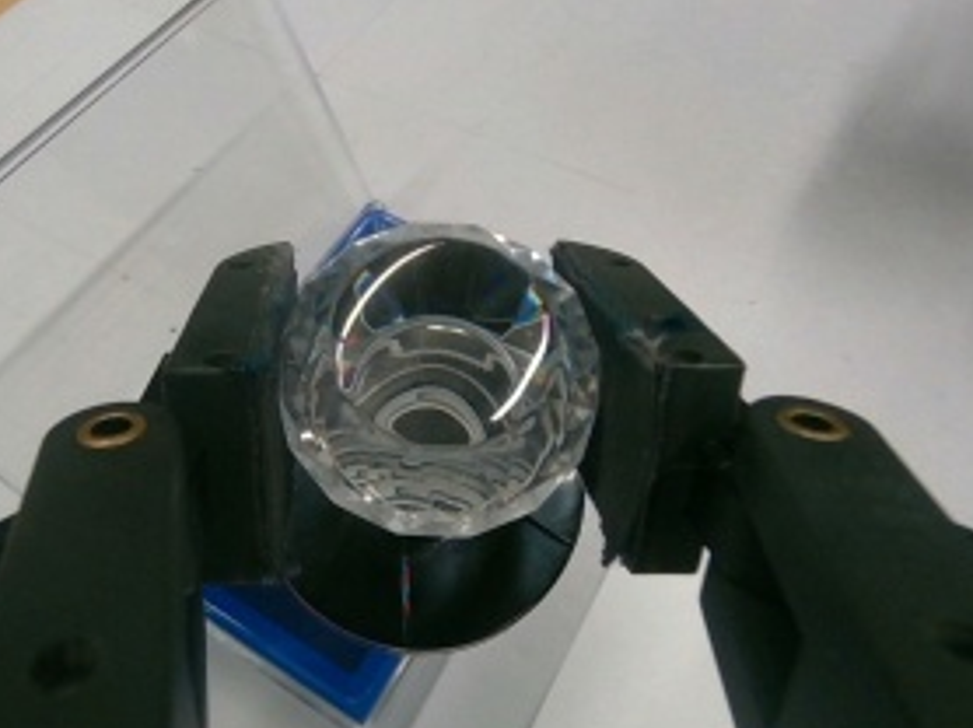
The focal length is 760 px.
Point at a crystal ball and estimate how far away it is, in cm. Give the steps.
Position in the image: (439, 348)
Endpoints: (439, 225), (439, 533)
Size in the image = 533 - 225 = 308 px
True size ~ 4.0 cm
Distance from the camera = focal length * true size / size in the image = 760 * 4.0 / 308 = 9.9 cm
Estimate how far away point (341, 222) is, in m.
0.27
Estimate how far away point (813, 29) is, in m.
0.31
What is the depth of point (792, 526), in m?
0.07
